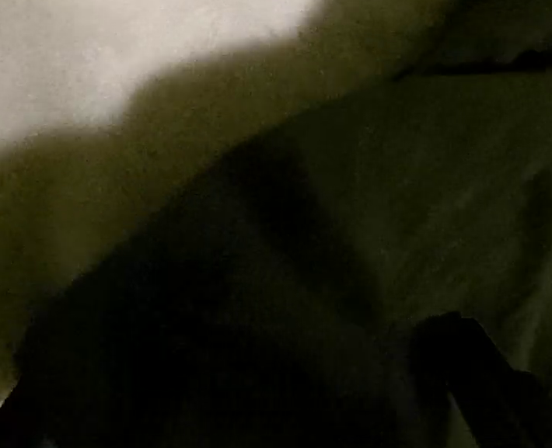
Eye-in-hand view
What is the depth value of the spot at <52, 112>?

About 2.8in from the camera.

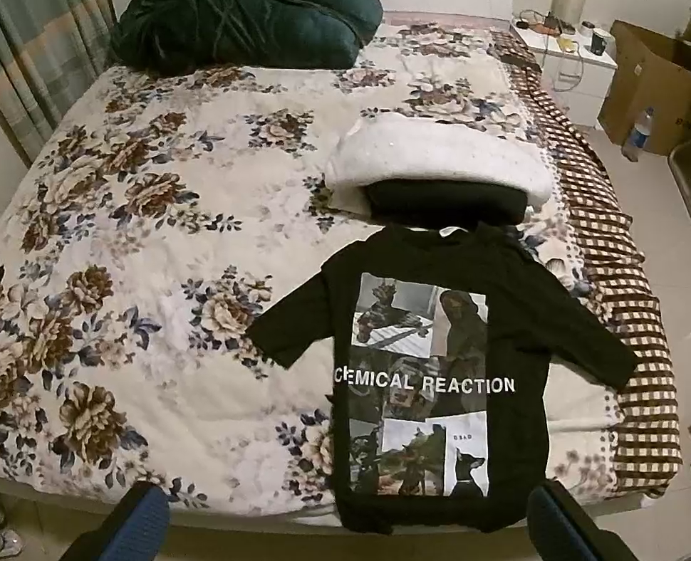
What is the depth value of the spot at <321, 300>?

About 26.8in from the camera.

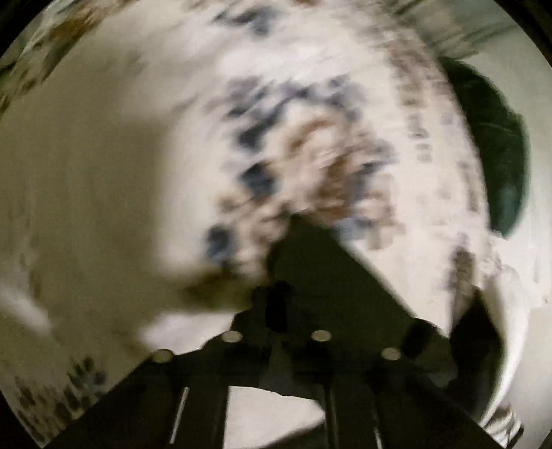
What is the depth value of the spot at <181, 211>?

About 5.0in from the camera.

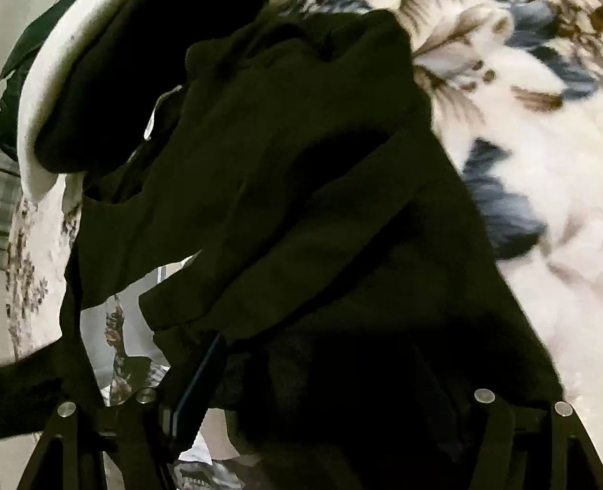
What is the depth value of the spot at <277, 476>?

About 5.7in from the camera.

